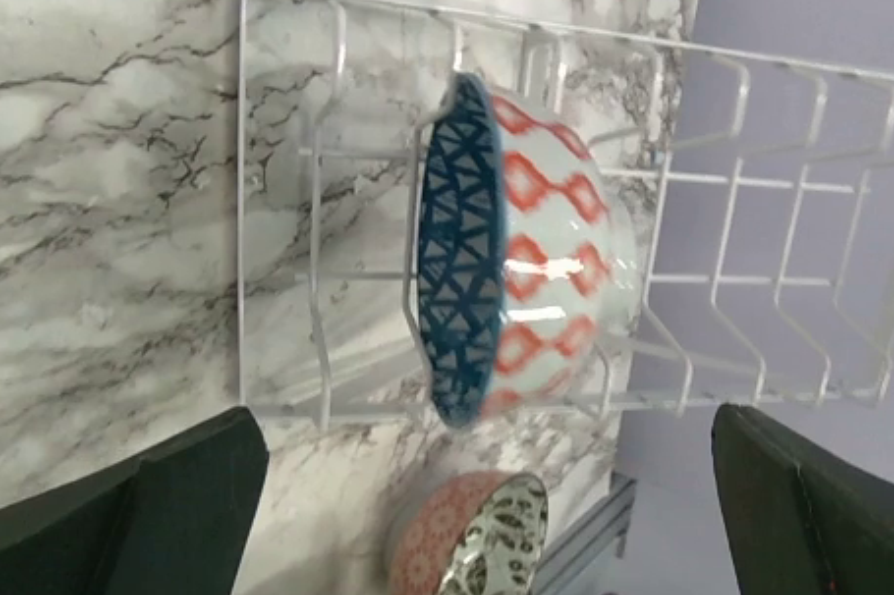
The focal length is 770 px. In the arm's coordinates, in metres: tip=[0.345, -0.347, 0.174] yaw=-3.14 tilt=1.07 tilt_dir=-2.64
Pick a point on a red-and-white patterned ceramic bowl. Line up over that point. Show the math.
Red-and-white patterned ceramic bowl: pixel (488, 540)
Where the gripper would land: (46, 273)
Offset right in the picture: about 0.184 m
Offset up in the picture: about -0.222 m
Picture right, in the arm's axes = (cos(yaw), sin(yaw)) = (cos(-3.14), sin(-3.14)) = (-1.000, -0.002)
Picture up, in the arm's axes = (-sin(yaw), cos(yaw)) = (0.002, -1.000)
Move = offset right * picture right + offset up * picture up = 0.184 * (-1.000, -0.002) + (-0.222) * (0.002, -1.000) = (-0.184, 0.222) m
Target = tip + move = (0.345, -0.347) + (-0.184, 0.222) = (0.161, -0.125) m
Distance to move = sqrt((-0.184)^2 + 0.222^2) = 0.288 m
Lined up already (within 0.02 m)? 0.288 >= 0.02, so no
